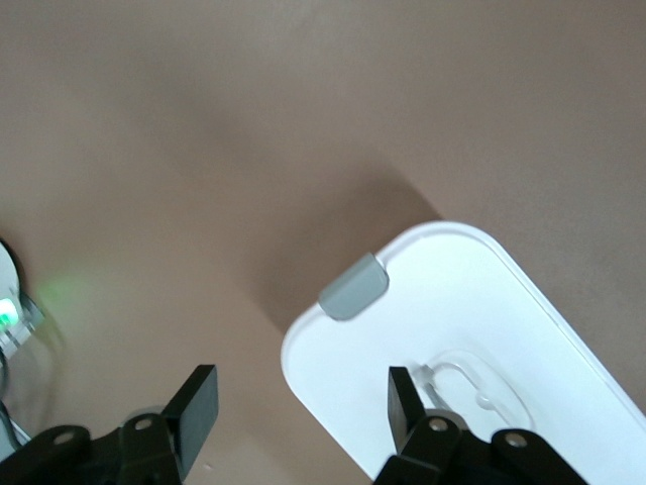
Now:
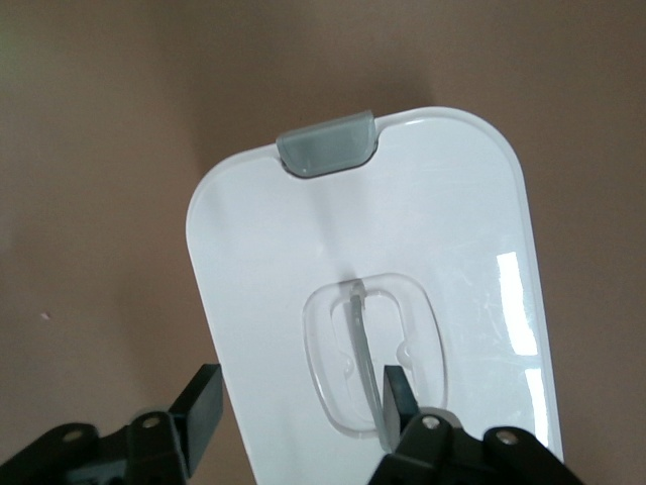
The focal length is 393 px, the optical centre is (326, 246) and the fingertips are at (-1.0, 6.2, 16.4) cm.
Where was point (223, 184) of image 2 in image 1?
[300, 349]
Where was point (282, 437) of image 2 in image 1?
out of view
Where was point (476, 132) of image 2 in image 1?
[455, 237]
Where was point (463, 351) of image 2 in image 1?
[525, 380]
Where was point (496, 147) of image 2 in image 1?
[474, 239]
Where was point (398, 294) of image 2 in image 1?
[456, 361]
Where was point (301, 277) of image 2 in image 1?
[382, 382]
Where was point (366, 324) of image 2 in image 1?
[444, 392]
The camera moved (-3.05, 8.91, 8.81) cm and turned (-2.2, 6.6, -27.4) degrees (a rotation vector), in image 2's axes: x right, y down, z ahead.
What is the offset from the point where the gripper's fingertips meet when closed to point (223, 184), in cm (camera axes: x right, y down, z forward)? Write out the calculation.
In image 1: (300, 349)
Lens distortion: small
Without the rotation = (300, 349) rotated by (2.2, -6.6, 27.4) degrees = (214, 301)
Parallax in y = 301 - 184 = 117 px
Pixels from centre = 301 - 246 = 55 px
Depth = (focal length * move down - pixels from centre * move ahead) / parallax = (393 * 8.91 - 55 * 8.81) / 117 = (3501.63 - 484.55) / 117 = 3017.08 / 117 = 25.8 cm
Right of the camera = (x - centre x) * depth / focal length = (223 - 326) * 25.8 / 393 = -6.8 cm
Down from the camera = (y - centre y) * depth / focal length = (184 - 246) * 25.8 / 393 = -4.1 cm
From the fingertips = (right, down, depth) - fingertips = (-6.8, -4.1, 25.8) - (-1.0, 6.2, 16.4) = (-5.8, -10.3, 9.4) cm
Between the fingers? no
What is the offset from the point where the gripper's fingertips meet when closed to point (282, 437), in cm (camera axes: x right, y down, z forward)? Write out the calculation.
In image 1: out of view, so can't triangulate
Depth by eye ≈ 30.3 cm
Right of the camera = (x - centre x) * depth / focal length = (282 - 326) * 30.3 / 393 = -3.4 cm
Down from the camera = (y - centre y) * depth / focal length = (437 - 246) * 30.3 / 393 = 14.7 cm
From the fingertips = (right, down, depth) - fingertips = (-3.4, 14.7, 30.3) - (-1.0, 6.2, 16.4) = (-2.4, 8.5, 13.9) cm
Between the fingers? no
